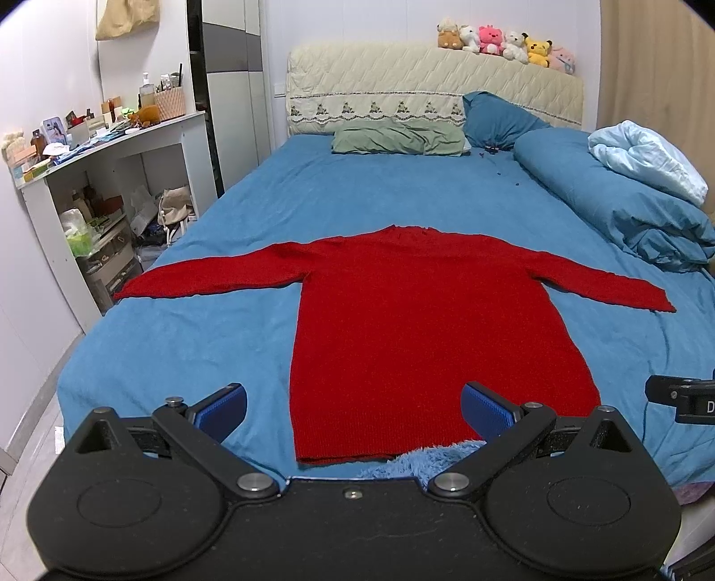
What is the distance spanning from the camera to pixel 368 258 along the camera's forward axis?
645 mm

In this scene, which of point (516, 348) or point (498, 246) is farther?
point (498, 246)

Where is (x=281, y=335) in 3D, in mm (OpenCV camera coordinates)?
(-109, 37, 495)

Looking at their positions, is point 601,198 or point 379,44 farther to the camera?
point 379,44

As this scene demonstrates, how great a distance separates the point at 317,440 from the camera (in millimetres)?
346

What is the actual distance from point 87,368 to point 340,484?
559 mm

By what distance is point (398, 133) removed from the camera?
136.8cm

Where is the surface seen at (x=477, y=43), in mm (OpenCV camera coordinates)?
(707, -1519, 1325)

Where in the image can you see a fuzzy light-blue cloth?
[428,458]

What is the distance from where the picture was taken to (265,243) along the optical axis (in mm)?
720

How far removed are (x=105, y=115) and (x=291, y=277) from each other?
109.3 cm

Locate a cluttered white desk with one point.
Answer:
(103,148)

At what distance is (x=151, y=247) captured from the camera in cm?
108.4

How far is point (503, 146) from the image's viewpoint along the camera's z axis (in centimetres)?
146.1

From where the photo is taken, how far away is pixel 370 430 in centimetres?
35.7

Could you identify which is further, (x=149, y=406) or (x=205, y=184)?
(x=205, y=184)

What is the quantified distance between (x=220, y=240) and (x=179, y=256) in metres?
0.11

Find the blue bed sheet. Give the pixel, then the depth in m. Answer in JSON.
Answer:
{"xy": [200, 339], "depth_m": 0.486}

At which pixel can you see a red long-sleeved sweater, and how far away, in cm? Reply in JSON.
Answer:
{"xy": [416, 321], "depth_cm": 49.5}

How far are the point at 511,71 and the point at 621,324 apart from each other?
1714 millimetres

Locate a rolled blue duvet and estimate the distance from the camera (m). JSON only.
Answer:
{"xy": [617, 201], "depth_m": 0.655}

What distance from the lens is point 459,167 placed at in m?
1.21
